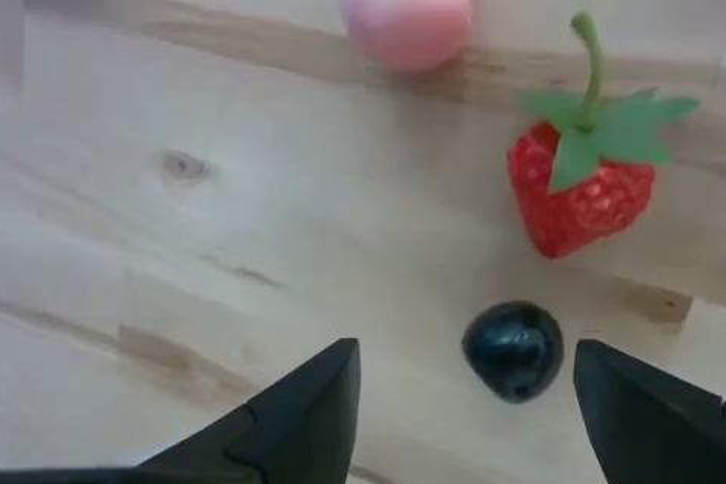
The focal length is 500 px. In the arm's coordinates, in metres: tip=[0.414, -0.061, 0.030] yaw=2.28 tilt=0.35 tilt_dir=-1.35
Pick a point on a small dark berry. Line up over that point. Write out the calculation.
Small dark berry: pixel (513, 349)
Going straight down, the gripper lands at: (498, 338)
Offset right in the image: about 0.004 m
Offset up in the image: about -0.002 m
Image right, in the arm's axes = (cos(yaw), sin(yaw)) = (cos(2.28), sin(2.28)) = (-0.651, 0.759)
Image up, in the arm's axes = (-sin(yaw), cos(yaw)) = (-0.759, -0.651)
Move = offset right * image right + offset up * image up = 0.004 * (-0.651, 0.759) + (-0.002) * (-0.759, -0.651) = (-0.001, 0.004) m
Goal = tip + move = (0.414, -0.061) + (-0.001, 0.004) = (0.413, -0.057) m
Length of the move = sqrt((-0.001)^2 + 0.004^2) = 0.004 m
Lined up to begin with (within 0.02 m)? 0.004 < 0.02, so yes
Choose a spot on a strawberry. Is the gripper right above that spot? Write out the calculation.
Strawberry: pixel (585, 179)
Going straight down, the gripper lands at: (498, 338)
Offset right in the image: about 0.018 m
Offset up in the image: about 0.040 m
Image right, in the arm's axes = (cos(yaw), sin(yaw)) = (cos(2.28), sin(2.28)) = (-0.651, 0.759)
Image up, in the arm's axes = (-sin(yaw), cos(yaw)) = (-0.759, -0.651)
Move = offset right * image right + offset up * image up = 0.018 * (-0.651, 0.759) + 0.040 * (-0.759, -0.651) = (-0.042, -0.012) m
Goal = tip + move = (0.414, -0.061) + (-0.042, -0.012) = (0.372, -0.073) m
Length of the move = sqrt((-0.042)^2 + (-0.012)^2) = 0.044 m
Lined up (within 0.02 m)? 0.044 >= 0.02, so no
